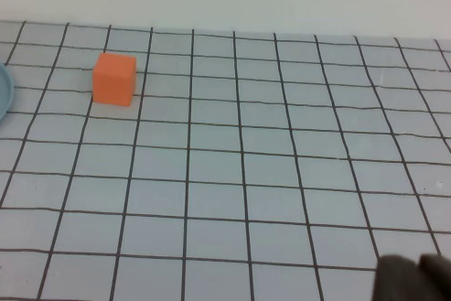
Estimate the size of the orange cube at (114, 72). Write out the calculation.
Actual size ≈ 5.0 cm
Edges: (110, 104), (117, 54)
Apparent size = √((117 - 110)² + (104 - 54)²) = 50 px
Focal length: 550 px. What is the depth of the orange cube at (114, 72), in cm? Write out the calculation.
Distance from the camera = focal length × actual size / apparent size = 550 × 5.0 / 50 = 55.0 cm
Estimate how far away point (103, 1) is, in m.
0.65
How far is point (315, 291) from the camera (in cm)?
40.2
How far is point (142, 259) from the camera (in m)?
0.41
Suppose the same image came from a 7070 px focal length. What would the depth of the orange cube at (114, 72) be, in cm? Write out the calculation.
Distance from the camera = focal length × actual size / apparent size = 7070 × 5.0 / 50 = 707.0 cm
